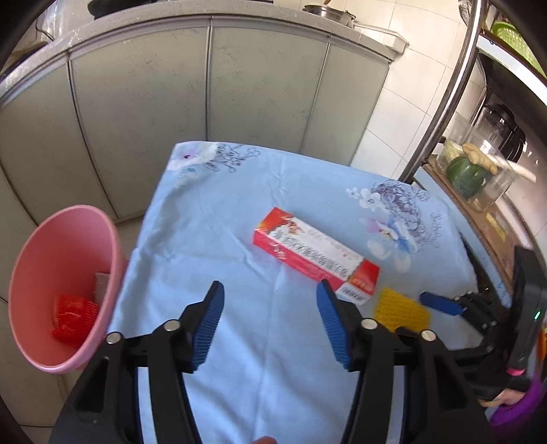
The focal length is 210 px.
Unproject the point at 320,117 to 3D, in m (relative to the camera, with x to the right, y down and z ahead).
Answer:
(0.194, -0.464, 0.748)

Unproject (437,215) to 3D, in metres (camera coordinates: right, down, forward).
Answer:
(0.314, -0.031, 0.309)

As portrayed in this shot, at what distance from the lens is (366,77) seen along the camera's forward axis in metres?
0.639

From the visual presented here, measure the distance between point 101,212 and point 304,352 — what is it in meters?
0.276

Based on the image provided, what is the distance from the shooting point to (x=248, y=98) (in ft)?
1.871

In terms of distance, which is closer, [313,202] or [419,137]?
[313,202]

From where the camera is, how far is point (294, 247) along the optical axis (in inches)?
7.90

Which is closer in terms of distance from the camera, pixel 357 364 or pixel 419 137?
pixel 357 364

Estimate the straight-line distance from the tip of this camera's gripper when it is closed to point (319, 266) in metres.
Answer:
0.077

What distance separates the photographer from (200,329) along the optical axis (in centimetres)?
7.4

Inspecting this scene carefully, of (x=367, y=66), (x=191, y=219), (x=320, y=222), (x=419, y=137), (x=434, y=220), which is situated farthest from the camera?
(x=419, y=137)

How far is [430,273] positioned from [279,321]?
0.761 ft

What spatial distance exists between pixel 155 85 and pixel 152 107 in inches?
2.73

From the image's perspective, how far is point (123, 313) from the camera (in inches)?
5.62

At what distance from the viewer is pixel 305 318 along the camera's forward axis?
18.5 centimetres

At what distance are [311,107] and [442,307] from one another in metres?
0.767

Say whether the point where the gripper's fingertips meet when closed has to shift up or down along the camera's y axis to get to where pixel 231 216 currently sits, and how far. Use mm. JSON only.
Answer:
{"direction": "up", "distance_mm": 53}

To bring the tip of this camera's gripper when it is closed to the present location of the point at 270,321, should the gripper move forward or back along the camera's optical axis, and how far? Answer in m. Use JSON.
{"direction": "forward", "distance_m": 0.047}

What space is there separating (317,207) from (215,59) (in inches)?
20.34

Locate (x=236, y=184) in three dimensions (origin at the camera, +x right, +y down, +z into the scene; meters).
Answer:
(-0.048, -0.063, 0.274)

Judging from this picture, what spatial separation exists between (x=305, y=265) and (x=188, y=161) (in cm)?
22.1

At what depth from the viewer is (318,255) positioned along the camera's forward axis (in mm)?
199

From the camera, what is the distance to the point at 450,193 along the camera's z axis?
33.0cm

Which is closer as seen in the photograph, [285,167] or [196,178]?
[196,178]

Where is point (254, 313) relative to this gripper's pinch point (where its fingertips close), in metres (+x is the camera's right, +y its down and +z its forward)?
(-0.016, 0.039, 0.049)

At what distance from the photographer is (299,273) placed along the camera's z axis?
8.35 inches

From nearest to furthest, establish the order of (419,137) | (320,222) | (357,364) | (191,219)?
(357,364) → (191,219) → (320,222) → (419,137)
